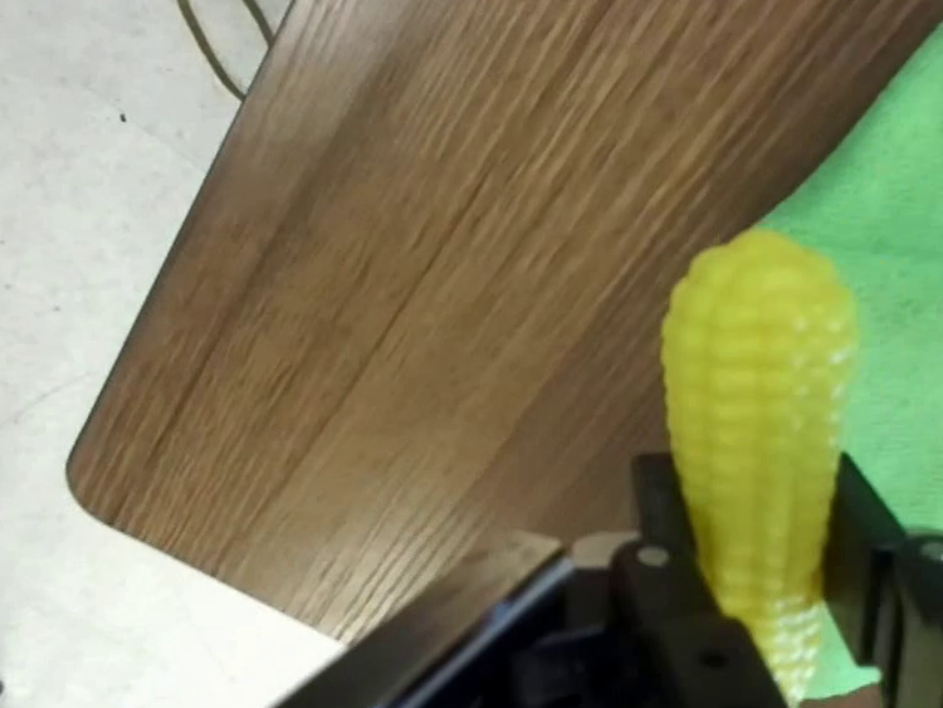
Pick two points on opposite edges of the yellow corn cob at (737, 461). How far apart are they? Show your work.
Physical size ≈ 2.6 cm
Endpoints: (673, 453), (834, 474)
Apparent size = sqrt((834 - 673)^2 + (474 - 453)^2) = 162 px
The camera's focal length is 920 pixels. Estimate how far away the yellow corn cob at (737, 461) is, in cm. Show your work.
Distance from the camera = focal length * physical size / apparent size = 920 * 2.6 / 162 = 14.8 cm
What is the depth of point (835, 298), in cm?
14.3
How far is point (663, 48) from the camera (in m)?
0.240
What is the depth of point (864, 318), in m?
0.236
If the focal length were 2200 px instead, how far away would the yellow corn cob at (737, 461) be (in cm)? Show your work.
Distance from the camera = focal length * physical size / apparent size = 2200 * 2.6 / 162 = 35.3 cm
